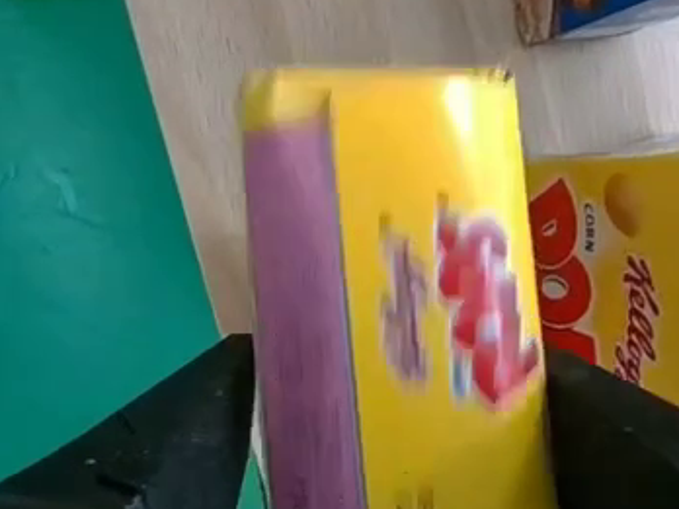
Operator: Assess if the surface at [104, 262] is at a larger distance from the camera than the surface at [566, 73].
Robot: yes
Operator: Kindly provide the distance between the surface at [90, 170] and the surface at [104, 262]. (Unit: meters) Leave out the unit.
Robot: 0.049
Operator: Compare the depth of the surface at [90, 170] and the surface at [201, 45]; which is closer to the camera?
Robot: surface at [201, 45]
